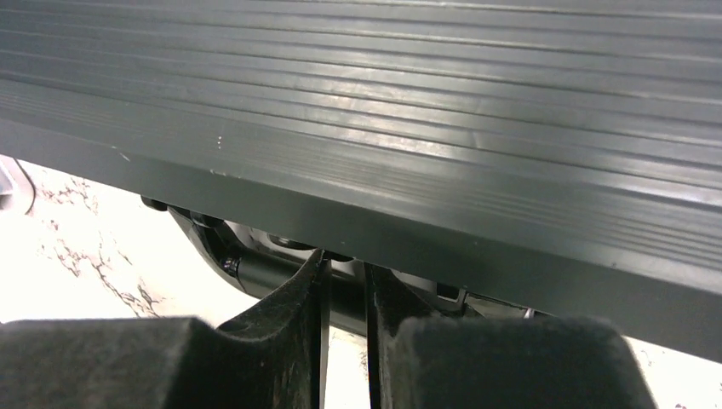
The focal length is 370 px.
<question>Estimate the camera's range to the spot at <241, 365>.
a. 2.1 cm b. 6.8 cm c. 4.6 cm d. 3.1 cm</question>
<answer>c</answer>
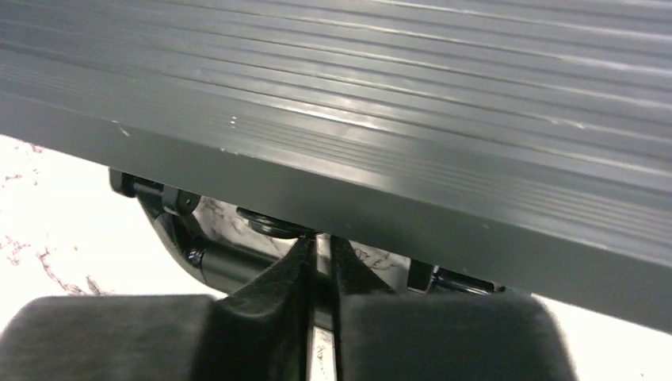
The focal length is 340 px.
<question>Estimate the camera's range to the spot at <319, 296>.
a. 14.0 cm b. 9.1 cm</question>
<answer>a</answer>
